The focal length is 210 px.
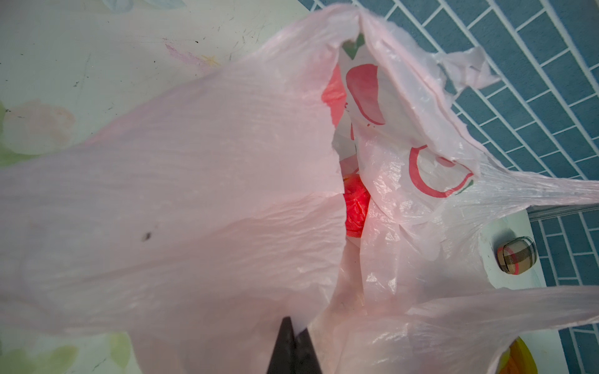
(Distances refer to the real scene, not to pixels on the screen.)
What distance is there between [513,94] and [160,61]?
653 mm

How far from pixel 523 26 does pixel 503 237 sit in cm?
43.4

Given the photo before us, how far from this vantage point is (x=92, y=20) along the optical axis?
0.20 metres

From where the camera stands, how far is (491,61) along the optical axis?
40.7 centimetres

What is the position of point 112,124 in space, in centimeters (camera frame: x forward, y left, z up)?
(18.7, 16.0, 6.4)

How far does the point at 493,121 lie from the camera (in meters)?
0.51

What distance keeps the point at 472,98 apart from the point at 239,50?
1.696ft

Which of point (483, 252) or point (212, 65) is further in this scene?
point (483, 252)

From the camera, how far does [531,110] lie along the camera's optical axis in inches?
18.23

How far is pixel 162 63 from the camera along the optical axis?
0.23 meters

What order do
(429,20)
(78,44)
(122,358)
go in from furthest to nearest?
(429,20)
(78,44)
(122,358)

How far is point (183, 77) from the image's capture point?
23.4 cm

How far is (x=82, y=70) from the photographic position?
0.620 feet

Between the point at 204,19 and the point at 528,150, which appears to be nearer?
the point at 204,19

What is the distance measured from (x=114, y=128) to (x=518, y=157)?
34.44 inches

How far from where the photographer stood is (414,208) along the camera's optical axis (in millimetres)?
212

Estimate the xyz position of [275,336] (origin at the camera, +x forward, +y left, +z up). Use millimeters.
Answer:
(132, 11, -80)
